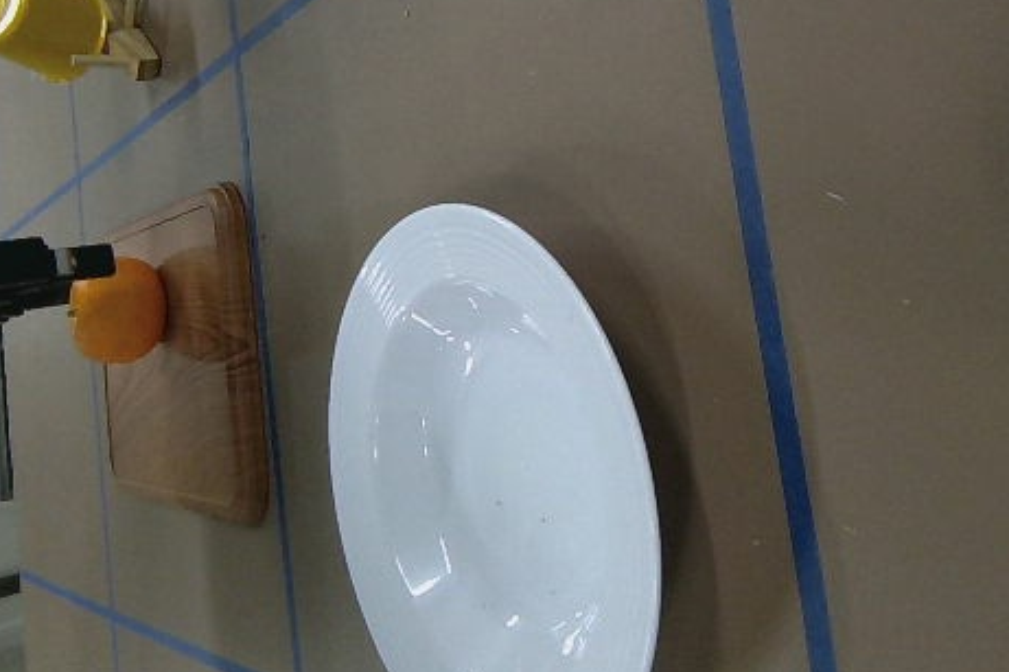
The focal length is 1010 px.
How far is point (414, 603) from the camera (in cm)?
44.3
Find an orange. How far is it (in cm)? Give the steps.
Pixel: (119, 309)
Endpoints: (117, 259), (117, 362)
Apparent size = 362 - 259 = 103 px
True size ≈ 7.2 cm
Depth = focal length * true size / apparent size = 1010 * 7.2 / 103 = 70.6 cm
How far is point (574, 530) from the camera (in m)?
0.38
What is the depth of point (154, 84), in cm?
77.7
